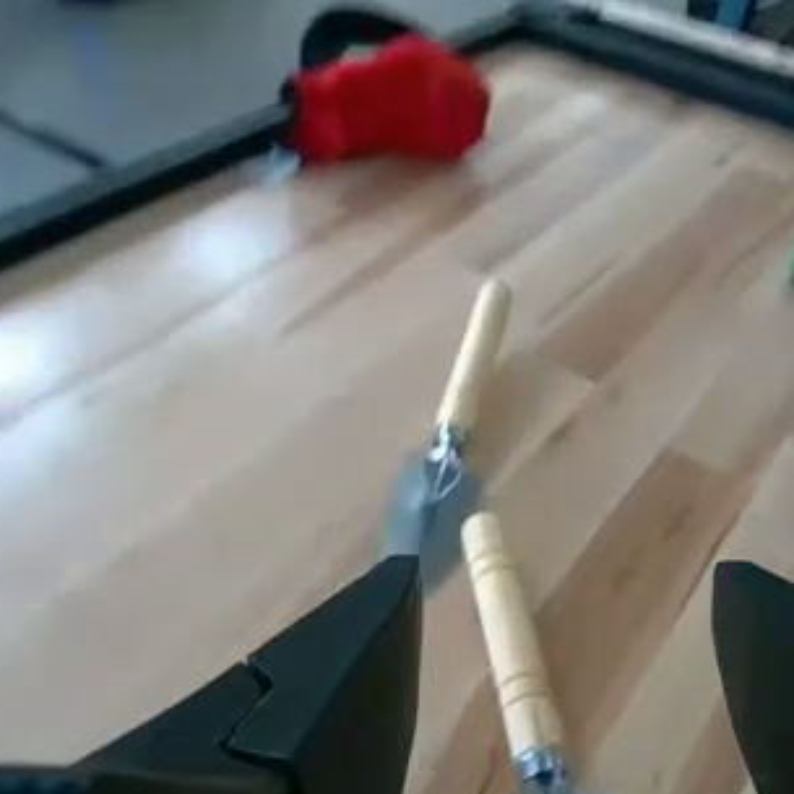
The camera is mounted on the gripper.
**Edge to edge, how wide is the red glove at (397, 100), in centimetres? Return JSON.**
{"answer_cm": 6.5}

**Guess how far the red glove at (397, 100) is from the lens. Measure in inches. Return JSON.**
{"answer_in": 20.6}

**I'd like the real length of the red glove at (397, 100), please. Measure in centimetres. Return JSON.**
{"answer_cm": 12.2}

